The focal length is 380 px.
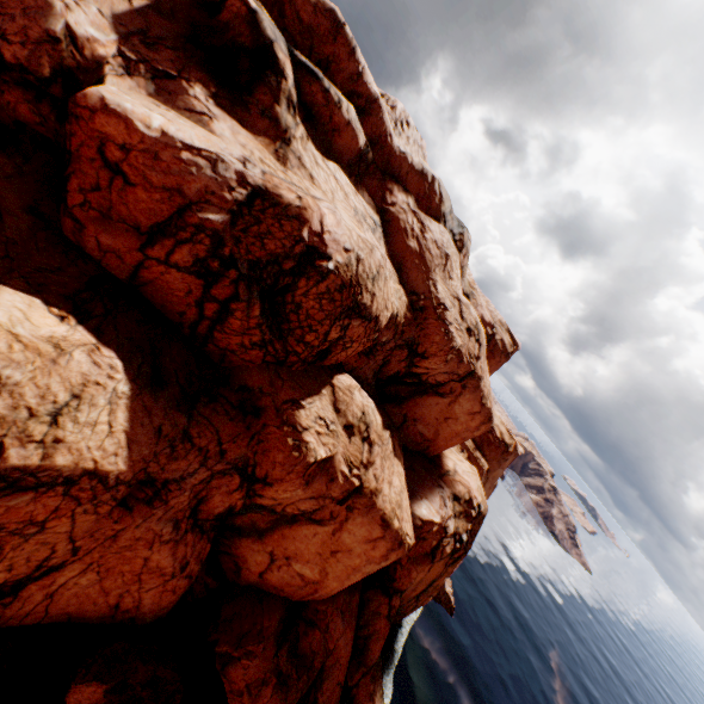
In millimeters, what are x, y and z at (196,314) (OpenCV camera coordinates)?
(-7392, -1797, 17955)

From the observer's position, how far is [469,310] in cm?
3399

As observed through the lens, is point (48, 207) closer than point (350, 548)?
Yes

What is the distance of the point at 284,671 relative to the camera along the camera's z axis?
23.9 meters

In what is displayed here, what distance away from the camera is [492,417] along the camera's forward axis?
122ft

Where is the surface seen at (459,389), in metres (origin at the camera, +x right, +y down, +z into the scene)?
(9.59, 3.32, 34.18)

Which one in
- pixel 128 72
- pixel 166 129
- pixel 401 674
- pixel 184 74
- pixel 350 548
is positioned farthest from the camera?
pixel 401 674

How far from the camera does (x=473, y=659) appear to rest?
47983 mm

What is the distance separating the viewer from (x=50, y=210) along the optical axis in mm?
15540

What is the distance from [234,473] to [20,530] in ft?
29.2

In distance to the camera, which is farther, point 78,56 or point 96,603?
point 96,603

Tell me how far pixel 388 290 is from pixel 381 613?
2672 cm

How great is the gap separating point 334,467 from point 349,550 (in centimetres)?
714

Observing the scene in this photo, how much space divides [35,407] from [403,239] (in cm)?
2519

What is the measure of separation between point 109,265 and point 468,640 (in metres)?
58.9

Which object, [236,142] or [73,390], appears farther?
[236,142]

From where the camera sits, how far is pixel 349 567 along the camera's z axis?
25383mm

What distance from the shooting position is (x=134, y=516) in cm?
1647

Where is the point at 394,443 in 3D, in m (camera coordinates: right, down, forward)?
(3.11, 6.70, 28.22)

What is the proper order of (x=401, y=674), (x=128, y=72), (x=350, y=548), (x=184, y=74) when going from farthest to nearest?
(x=401, y=674) → (x=350, y=548) → (x=184, y=74) → (x=128, y=72)

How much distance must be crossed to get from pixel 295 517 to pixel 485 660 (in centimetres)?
4488

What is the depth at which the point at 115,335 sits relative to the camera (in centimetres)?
1434

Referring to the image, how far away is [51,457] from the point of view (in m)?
11.4
